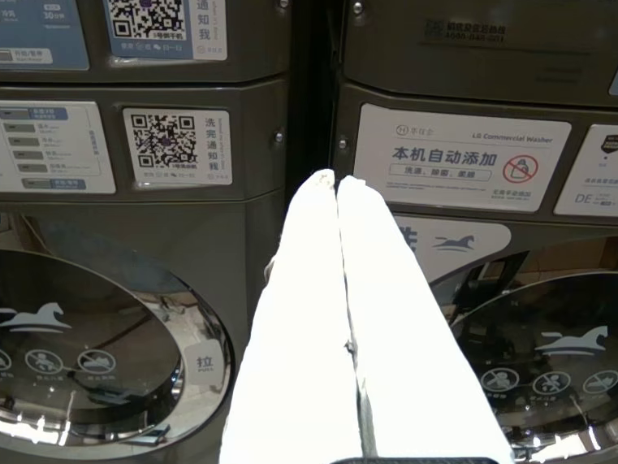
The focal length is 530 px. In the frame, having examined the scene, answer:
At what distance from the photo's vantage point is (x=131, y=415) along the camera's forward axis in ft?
2.79

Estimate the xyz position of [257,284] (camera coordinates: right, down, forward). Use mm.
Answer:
(-66, 66, 673)

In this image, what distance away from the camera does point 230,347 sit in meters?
0.75

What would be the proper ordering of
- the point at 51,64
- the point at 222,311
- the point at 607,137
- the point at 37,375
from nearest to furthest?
the point at 51,64 < the point at 607,137 < the point at 222,311 < the point at 37,375

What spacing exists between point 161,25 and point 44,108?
0.14 metres

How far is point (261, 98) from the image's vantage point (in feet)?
1.66

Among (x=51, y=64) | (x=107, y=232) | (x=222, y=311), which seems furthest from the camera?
(x=222, y=311)

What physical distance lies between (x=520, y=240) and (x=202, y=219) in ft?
1.14

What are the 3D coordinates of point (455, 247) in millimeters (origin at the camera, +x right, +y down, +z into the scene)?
(162, 17, 604)

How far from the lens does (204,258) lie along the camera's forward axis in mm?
630

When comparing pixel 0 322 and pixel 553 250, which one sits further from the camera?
pixel 0 322

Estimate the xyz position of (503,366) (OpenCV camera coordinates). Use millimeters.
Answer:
(274, 189, 770)

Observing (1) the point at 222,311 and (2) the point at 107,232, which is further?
(1) the point at 222,311

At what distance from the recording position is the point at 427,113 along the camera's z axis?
496mm

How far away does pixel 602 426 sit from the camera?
87.5 cm

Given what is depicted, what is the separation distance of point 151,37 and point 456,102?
27.4 centimetres

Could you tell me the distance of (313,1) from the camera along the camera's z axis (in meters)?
0.48

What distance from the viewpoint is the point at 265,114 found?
51.8 centimetres

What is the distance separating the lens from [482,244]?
1.966ft

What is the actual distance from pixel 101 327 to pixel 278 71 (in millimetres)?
435

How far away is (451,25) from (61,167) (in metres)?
0.39

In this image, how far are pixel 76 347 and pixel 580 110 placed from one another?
0.68 m
